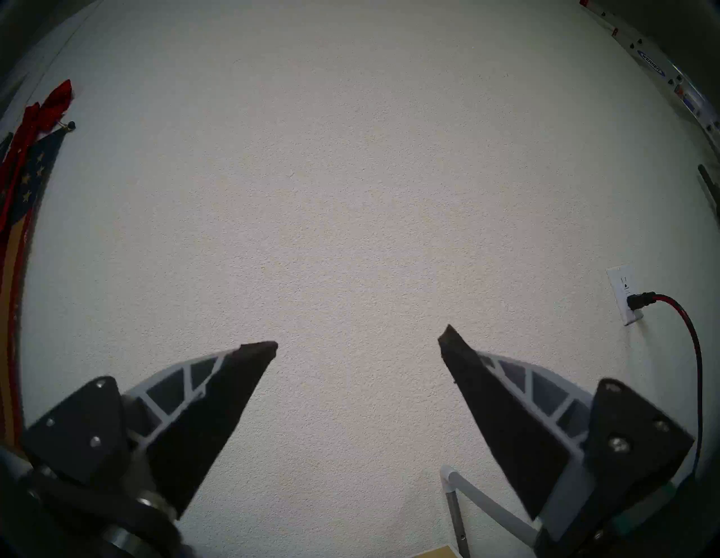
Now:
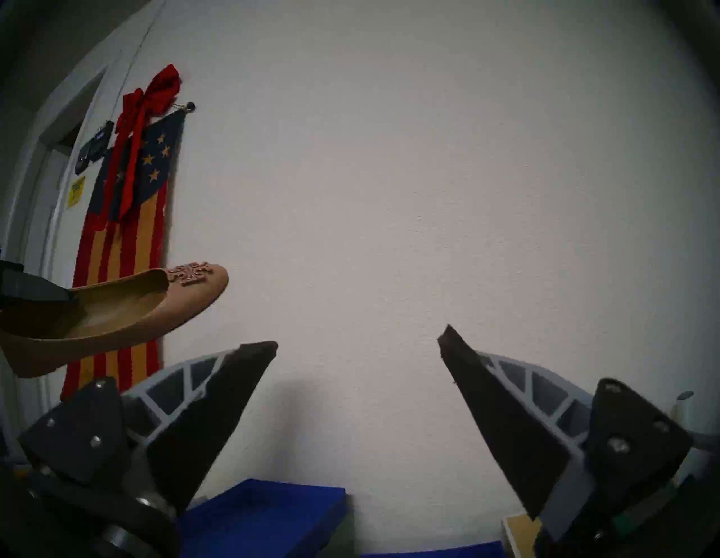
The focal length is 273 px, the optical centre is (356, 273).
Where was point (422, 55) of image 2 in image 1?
[296, 100]
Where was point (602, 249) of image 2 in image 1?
[441, 302]
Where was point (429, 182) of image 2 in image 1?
[279, 229]
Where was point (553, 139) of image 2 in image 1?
[405, 195]
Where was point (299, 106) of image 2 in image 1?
[165, 137]
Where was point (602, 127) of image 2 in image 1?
[458, 183]
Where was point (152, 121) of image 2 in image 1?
[39, 137]
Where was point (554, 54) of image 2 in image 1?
[425, 109]
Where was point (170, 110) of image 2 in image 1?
[55, 127]
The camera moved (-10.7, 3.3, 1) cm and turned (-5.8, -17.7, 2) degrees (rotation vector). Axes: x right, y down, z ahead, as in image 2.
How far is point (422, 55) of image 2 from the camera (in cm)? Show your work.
Match in image 1: (296, 100)
Lens distortion: too large to triangulate
Depth ≈ 48.7 cm
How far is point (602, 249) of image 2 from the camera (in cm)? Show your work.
Match in image 1: (441, 302)
Lens distortion: too large to triangulate
Depth ≈ 34.2 cm
